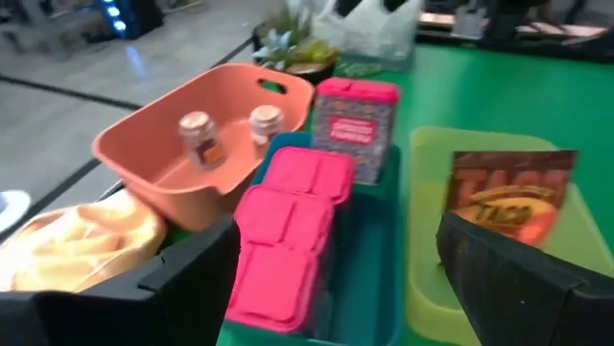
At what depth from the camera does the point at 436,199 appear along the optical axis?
1.082ft

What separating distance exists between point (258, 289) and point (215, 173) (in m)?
0.221

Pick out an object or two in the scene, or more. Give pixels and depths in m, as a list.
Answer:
- brown packet (508,196): 0.206 m

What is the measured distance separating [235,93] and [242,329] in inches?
12.57

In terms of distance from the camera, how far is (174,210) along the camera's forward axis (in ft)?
0.904

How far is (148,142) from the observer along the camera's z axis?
343 mm

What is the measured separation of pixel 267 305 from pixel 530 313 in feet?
0.438

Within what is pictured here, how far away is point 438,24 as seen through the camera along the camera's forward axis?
2.120 feet

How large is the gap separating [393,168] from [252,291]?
0.561 feet

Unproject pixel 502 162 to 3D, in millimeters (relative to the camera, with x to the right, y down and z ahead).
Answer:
(124, -9, 199)

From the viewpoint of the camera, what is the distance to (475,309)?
8.5 cm

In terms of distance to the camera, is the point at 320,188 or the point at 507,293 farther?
the point at 320,188

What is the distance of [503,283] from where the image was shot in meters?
0.074

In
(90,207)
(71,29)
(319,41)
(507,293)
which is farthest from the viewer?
(71,29)

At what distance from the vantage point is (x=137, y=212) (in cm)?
29.2

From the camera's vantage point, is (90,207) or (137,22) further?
(137,22)

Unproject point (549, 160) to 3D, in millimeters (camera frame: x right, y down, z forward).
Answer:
(153, -10, 196)

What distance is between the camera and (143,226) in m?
0.284
